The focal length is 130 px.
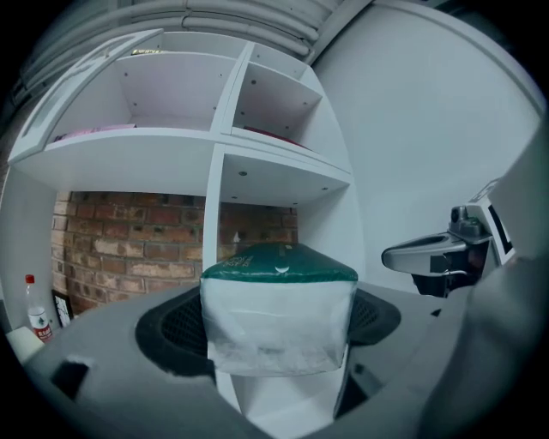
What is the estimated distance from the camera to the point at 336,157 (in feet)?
0.981

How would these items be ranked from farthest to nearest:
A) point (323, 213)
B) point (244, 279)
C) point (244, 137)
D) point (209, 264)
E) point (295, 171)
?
point (323, 213), point (295, 171), point (244, 137), point (209, 264), point (244, 279)

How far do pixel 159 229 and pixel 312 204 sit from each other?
19.37 inches

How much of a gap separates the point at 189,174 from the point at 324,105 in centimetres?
44.7

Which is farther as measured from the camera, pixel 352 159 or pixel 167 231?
pixel 167 231

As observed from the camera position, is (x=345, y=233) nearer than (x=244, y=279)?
No

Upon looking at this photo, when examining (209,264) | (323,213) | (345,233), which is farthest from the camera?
(323,213)

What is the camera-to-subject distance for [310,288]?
0.050 metres

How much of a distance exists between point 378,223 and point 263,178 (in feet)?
0.815

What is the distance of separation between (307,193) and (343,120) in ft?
0.792

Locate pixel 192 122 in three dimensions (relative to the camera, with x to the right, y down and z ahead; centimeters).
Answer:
(-30.4, -35.6, 36.2)

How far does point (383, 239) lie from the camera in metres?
0.215

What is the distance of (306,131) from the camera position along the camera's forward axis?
406 mm

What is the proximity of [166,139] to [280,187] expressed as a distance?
0.722ft

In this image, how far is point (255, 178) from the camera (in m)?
0.232

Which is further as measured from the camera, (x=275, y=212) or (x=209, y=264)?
(x=275, y=212)

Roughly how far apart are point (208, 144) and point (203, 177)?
0.111 metres

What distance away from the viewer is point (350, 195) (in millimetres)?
258

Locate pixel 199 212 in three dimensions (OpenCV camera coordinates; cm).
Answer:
(-25.7, -2.2, 40.3)

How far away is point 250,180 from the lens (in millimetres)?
237

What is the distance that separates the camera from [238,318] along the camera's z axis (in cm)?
5.7

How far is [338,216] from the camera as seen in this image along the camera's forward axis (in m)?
0.288

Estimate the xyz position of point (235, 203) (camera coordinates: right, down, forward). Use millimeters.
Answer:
(-144, -55, 456)
